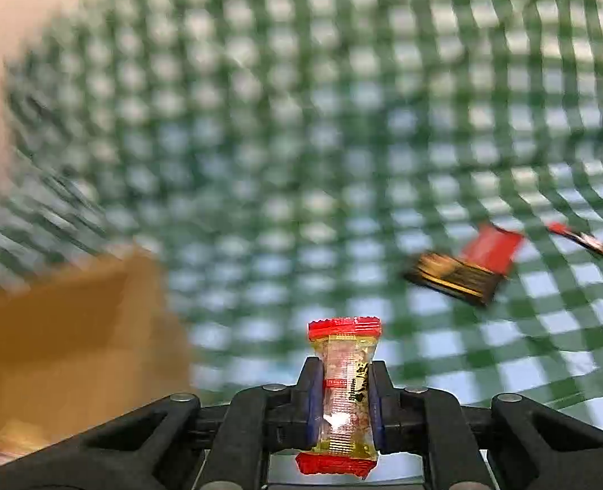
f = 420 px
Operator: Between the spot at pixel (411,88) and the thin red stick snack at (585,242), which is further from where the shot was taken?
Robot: spot at pixel (411,88)
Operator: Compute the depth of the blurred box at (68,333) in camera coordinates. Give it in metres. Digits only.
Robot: 0.404
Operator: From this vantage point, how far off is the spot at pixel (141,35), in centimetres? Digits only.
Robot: 57.4
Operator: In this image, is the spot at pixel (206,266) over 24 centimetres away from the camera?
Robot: yes
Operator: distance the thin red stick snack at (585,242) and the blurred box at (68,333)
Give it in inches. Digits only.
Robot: 23.4
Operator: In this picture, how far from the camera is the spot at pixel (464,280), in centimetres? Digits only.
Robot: 40.3
